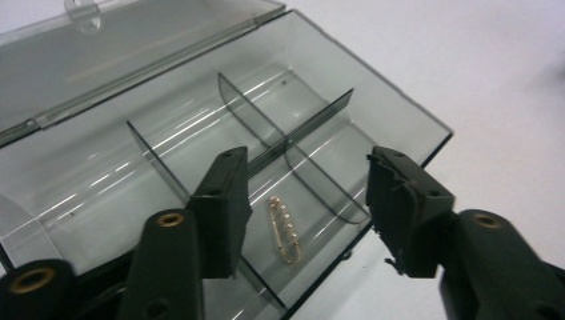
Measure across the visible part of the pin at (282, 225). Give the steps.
Real span ≈ 3.7 cm
Edges: (276, 197), (292, 263)
Apparent span = √((292 − 276)² + (263 − 197)²) = 68 px
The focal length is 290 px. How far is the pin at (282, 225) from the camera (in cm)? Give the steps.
Depth = focal length × real span / apparent span = 290 × 3.7 / 68 = 15.8 cm
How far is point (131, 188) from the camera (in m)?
0.156
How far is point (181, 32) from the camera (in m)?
0.220
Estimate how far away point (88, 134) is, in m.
0.160
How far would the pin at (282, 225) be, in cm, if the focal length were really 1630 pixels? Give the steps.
Depth = focal length × real span / apparent span = 1630 × 3.7 / 68 = 88.7 cm
